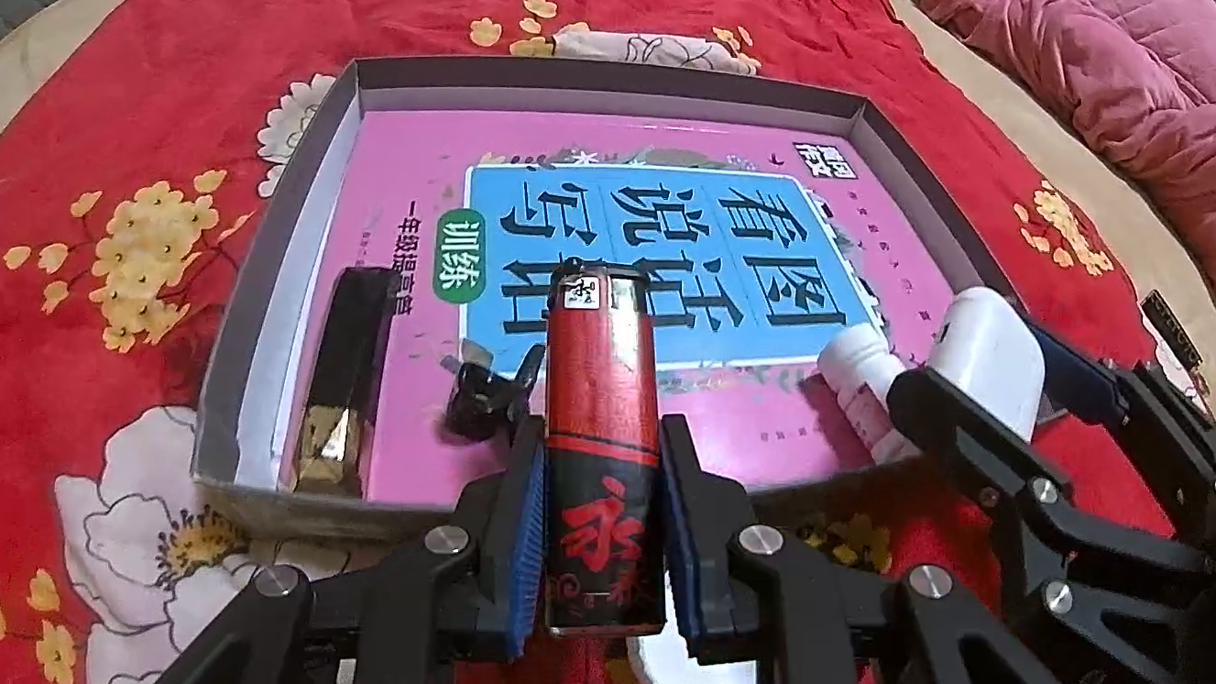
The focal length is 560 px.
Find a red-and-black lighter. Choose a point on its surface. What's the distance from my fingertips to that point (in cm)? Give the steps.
Where the fingertips would meet: at (604, 434), depth ≈ 13.1 cm
Red-and-black lighter: at (604, 471), depth ≈ 10.2 cm
Ahead = object depth − fingertip depth = 10.2 − 13.1 = -2.9 cm
Right of the fingertips ≈ 0.0 cm
Down from the fingertips ≈ 0.0 cm
Total distance = √(ahead² + right² + down²) = √((-2.9)² + 0.0² + 0.0²) = 2.9 cm
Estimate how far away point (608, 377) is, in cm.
11.2
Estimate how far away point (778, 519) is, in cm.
15.3
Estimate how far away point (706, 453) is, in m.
0.171
